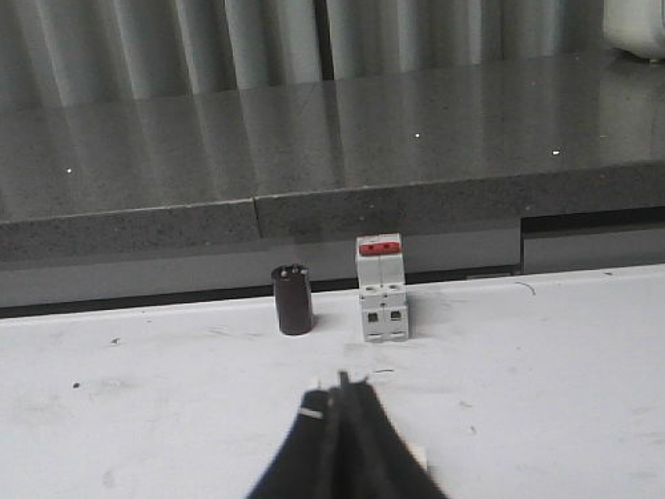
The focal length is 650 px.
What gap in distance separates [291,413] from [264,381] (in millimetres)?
47

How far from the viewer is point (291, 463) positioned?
8.6 cm

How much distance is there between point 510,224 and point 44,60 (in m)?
0.959

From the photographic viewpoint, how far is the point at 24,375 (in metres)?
0.518

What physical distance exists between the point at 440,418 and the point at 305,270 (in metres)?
0.166

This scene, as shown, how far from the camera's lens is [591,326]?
493mm

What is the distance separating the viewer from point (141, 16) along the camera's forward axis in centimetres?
112.6

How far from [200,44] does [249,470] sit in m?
0.908

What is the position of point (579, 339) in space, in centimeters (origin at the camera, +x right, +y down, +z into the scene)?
(17.9, 6.6, 47.7)

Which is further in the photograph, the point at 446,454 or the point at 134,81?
the point at 134,81

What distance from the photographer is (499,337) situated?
49.3 centimetres

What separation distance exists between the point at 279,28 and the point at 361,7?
0.143m

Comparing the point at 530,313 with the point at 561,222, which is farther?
the point at 561,222

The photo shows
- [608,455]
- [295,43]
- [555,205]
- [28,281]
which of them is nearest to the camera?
[608,455]

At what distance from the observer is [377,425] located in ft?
0.315

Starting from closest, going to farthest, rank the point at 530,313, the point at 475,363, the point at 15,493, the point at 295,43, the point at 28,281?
1. the point at 15,493
2. the point at 475,363
3. the point at 530,313
4. the point at 28,281
5. the point at 295,43

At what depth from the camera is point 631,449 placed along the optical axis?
14.58 inches

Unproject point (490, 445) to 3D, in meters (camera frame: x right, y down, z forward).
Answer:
(0.093, 0.115, 0.387)

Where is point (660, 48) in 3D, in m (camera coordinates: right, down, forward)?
(0.433, -0.265, 0.877)

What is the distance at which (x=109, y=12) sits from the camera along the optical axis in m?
1.141

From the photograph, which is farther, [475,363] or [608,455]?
[475,363]

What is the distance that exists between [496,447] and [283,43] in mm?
911

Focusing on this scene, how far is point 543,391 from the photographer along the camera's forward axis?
1.399 feet
